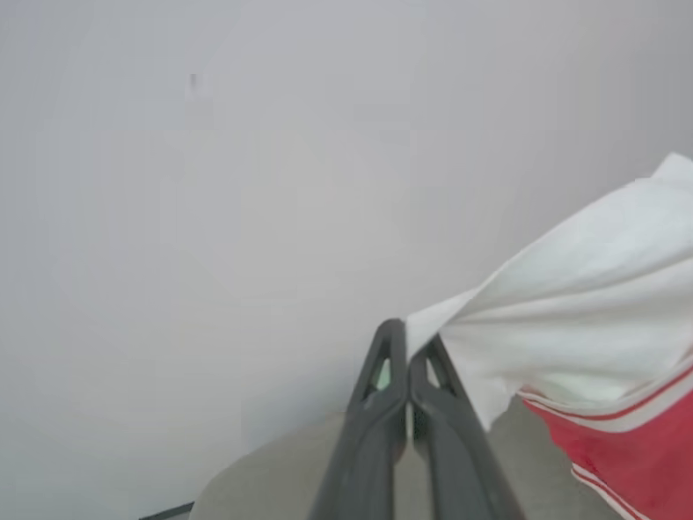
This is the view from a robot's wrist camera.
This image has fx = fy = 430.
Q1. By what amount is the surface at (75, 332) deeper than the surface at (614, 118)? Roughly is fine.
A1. 12 centimeters

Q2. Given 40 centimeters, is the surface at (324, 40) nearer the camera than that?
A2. yes

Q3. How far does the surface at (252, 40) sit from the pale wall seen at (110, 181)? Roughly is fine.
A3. 18 centimeters

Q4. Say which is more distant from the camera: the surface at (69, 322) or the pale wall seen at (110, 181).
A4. the surface at (69, 322)

